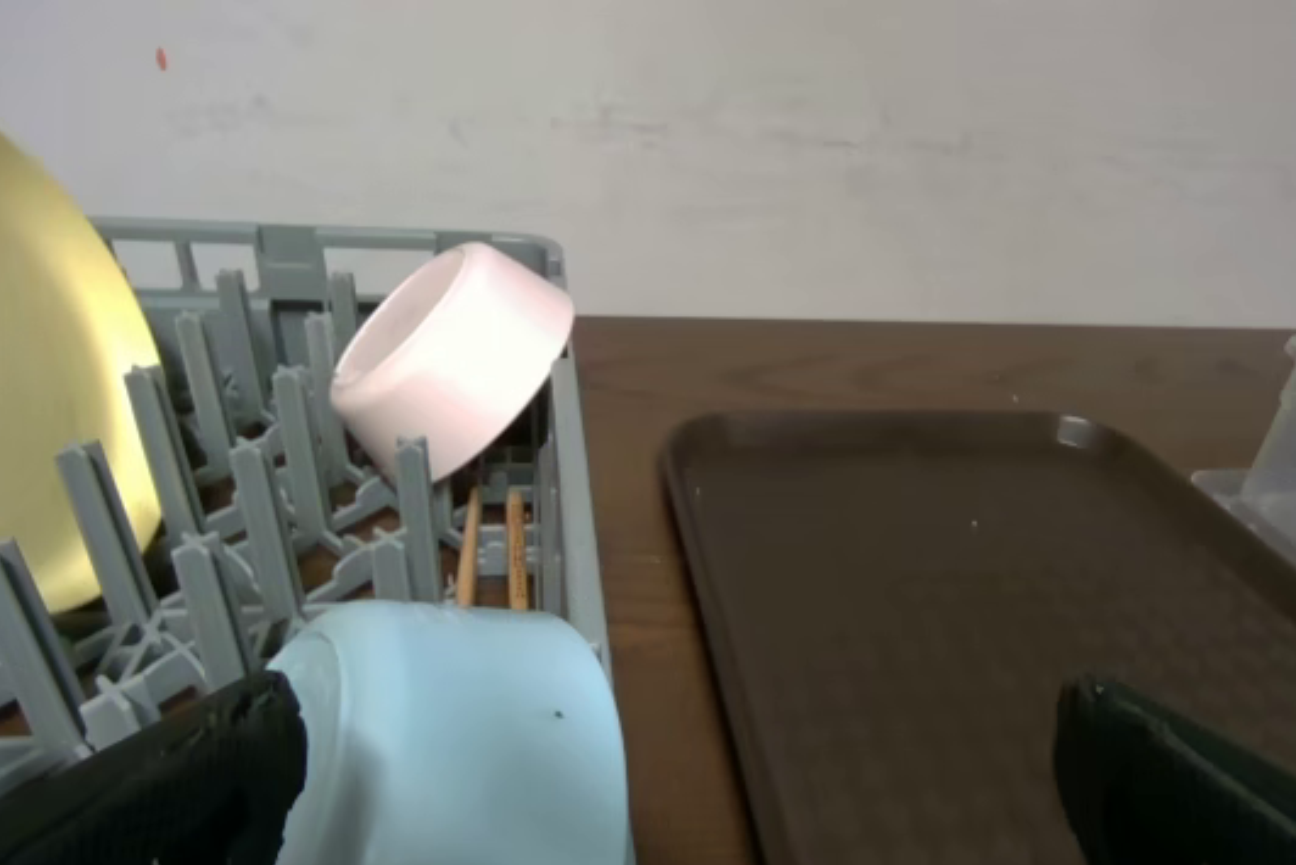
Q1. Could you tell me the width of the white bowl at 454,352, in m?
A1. roughly 0.10 m

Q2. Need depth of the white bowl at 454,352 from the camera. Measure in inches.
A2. roughly 12 in

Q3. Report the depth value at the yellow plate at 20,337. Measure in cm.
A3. roughly 30 cm

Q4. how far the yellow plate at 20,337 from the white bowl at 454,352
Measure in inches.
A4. roughly 7 in

